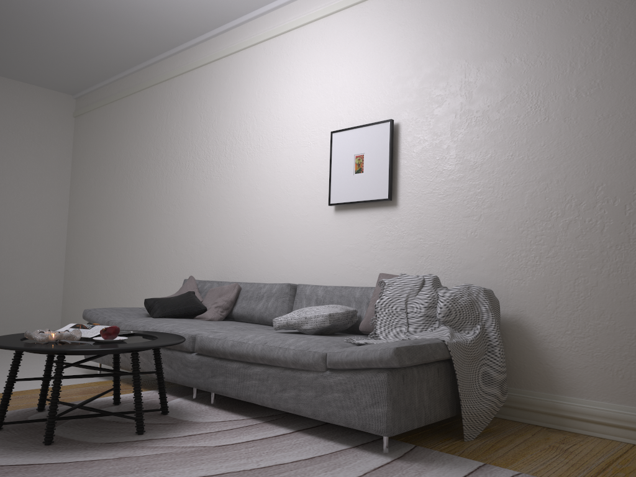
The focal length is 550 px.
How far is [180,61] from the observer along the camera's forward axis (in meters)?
5.86

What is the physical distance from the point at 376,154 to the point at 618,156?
1583 millimetres

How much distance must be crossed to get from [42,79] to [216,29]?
300cm

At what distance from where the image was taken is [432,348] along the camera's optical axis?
2.59 meters

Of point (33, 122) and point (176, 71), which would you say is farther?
point (33, 122)

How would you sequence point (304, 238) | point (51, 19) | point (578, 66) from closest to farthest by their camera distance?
point (578, 66)
point (304, 238)
point (51, 19)

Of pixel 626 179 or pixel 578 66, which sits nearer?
pixel 626 179

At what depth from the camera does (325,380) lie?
8.62 ft

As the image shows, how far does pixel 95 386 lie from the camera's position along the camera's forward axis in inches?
150

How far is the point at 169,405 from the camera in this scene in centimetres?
325

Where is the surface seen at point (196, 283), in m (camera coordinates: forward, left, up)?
(4.71, 1.23, -0.38)

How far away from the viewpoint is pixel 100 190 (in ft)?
22.5

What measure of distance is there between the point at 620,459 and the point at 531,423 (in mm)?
625

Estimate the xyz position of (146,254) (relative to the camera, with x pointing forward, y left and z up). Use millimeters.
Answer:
(6013, 2110, -166)

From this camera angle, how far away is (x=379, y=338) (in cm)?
305

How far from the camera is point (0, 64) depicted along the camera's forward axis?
6.49m

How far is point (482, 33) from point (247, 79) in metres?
2.37

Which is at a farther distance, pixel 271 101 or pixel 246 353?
pixel 271 101

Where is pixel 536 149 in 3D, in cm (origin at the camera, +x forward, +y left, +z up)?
(322, -115, 53)

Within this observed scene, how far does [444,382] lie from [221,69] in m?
3.91

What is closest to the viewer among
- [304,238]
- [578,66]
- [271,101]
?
[578,66]

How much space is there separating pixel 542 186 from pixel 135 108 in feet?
16.4

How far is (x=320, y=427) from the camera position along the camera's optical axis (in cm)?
288
